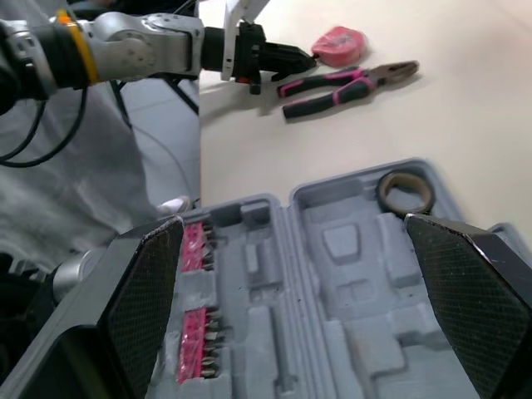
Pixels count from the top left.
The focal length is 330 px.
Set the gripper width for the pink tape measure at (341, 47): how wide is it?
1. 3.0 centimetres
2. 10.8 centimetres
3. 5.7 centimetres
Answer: 3. 5.7 centimetres
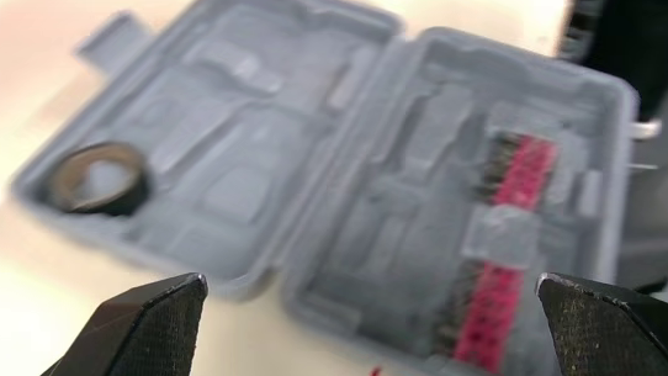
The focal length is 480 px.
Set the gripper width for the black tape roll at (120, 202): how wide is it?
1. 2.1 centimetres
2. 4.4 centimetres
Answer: 2. 4.4 centimetres
